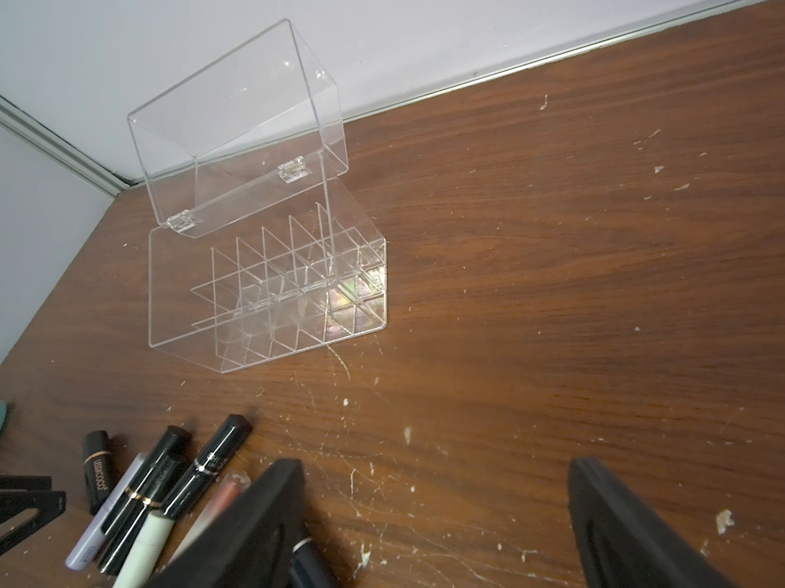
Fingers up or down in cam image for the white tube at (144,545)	down
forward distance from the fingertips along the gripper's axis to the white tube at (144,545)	3 in
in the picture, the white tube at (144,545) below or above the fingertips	below
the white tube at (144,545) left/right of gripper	left
